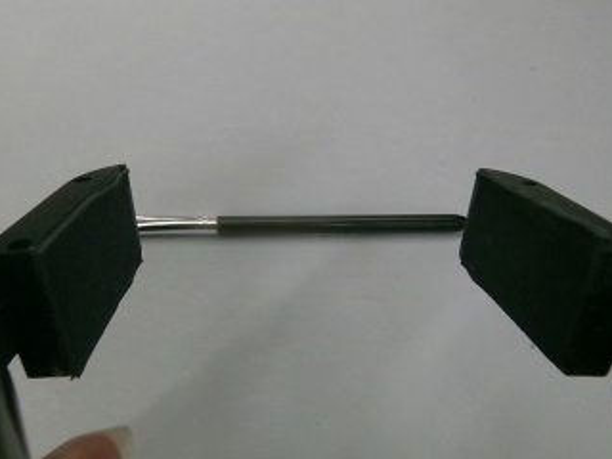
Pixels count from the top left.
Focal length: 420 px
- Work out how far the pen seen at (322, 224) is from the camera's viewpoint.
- about 0.173 m
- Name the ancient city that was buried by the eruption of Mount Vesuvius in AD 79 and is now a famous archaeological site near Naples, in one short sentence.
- The city was Pompeii.
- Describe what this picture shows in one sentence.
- A thin brush-like tool with a dark handle and a silver metal section lies on a plain pale surface between two black gripper fingers, with a fingertip visible at the bottom left.
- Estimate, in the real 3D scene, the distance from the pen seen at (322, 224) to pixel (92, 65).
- about 0.159 m
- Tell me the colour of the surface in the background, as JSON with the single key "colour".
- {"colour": "light grey"}
